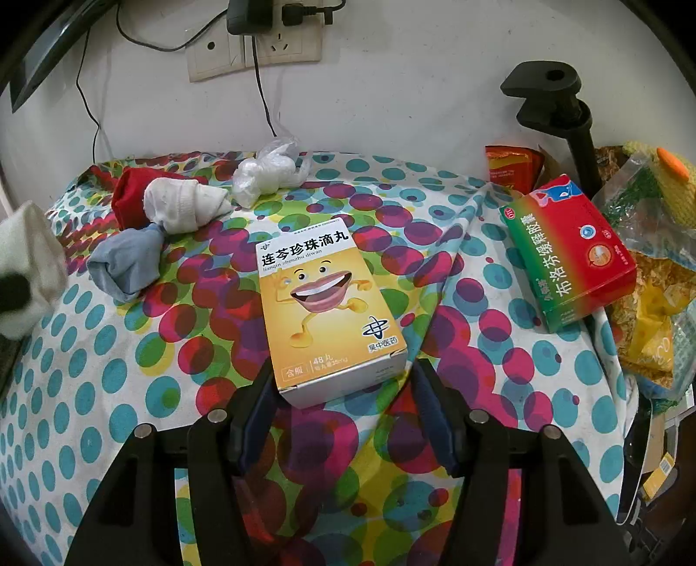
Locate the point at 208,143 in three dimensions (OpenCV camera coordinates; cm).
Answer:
(-18.8, -20.7, 28.7)

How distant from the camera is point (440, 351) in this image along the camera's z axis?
0.13 meters

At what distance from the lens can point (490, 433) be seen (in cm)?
6.4

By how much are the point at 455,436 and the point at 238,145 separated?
36.7 cm

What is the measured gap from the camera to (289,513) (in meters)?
0.08

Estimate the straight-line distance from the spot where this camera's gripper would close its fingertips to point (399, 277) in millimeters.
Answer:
65

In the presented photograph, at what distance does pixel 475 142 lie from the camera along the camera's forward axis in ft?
0.77

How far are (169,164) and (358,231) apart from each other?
0.32m

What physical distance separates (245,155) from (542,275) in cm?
33.2

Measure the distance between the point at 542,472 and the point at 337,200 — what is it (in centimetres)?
22.2

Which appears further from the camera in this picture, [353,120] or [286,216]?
[353,120]

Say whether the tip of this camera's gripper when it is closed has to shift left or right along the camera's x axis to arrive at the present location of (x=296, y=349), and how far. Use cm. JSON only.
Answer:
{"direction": "left", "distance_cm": 2.0}

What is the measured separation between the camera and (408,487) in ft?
0.30

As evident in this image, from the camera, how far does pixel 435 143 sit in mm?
250

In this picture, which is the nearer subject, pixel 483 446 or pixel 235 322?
pixel 483 446

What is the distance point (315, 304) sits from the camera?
0.366 feet

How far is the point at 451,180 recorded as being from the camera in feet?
0.82

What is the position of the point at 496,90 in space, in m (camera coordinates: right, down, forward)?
(0.153, -0.209, 0.182)

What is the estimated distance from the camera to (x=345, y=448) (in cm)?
9.5

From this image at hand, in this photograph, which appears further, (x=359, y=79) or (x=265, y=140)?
(x=265, y=140)

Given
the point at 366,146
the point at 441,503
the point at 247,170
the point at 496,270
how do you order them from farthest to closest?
the point at 366,146, the point at 247,170, the point at 496,270, the point at 441,503

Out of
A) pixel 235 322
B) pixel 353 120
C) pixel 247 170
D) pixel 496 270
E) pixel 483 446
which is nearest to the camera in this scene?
pixel 483 446

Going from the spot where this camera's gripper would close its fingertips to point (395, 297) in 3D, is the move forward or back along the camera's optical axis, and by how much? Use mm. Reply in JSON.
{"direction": "forward", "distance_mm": 22}

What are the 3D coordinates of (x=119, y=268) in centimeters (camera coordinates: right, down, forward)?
(-15.0, -1.8, 12.9)

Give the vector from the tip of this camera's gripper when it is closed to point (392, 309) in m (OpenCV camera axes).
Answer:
(0.024, -0.028, 0.016)

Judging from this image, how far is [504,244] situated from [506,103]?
0.16m

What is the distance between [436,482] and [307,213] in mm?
199
